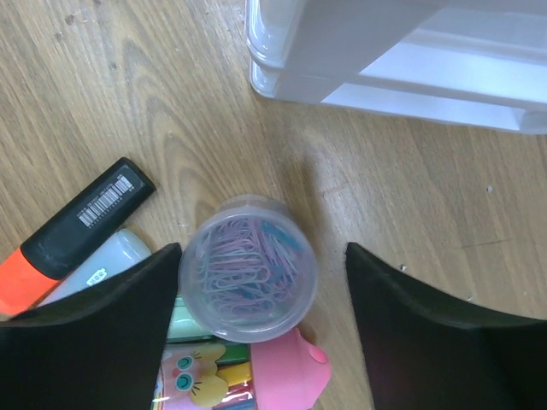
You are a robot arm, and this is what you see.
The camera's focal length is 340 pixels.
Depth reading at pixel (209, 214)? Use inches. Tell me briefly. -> 7.5 inches or so.
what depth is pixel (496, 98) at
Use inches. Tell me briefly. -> About 4.4 inches.
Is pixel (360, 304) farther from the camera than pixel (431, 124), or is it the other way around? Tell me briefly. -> The farther one is pixel (431, 124).
